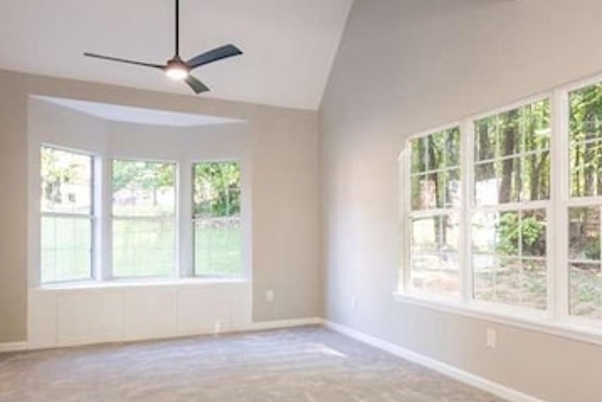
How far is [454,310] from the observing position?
12.8ft

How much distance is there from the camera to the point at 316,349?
494 cm

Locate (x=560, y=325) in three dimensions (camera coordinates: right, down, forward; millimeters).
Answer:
(1714, 822, 3013)

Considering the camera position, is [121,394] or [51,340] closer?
[121,394]

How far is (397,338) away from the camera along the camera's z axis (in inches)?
183

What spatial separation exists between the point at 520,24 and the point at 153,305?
474cm

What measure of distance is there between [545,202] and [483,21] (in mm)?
1497

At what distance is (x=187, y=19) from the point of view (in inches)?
200

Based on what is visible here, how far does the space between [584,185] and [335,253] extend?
11.0 ft

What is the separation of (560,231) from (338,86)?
3.47 m

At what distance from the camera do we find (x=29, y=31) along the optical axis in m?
4.88

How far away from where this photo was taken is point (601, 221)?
2.91 meters

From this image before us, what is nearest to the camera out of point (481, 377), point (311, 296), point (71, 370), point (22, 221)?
point (481, 377)

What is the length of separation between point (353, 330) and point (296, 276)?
1.19 m

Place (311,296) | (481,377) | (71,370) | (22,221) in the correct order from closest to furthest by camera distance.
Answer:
1. (481,377)
2. (71,370)
3. (22,221)
4. (311,296)

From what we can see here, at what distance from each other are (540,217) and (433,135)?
4.65 feet

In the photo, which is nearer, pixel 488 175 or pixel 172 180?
pixel 488 175

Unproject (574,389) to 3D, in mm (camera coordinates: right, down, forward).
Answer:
(1735, 1196, 2878)

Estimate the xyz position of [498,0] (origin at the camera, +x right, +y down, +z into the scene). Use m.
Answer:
(1.48, -1.48, 3.55)

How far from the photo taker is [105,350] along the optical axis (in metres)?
5.07

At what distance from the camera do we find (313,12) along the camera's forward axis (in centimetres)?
551

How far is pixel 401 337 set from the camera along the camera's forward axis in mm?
4586
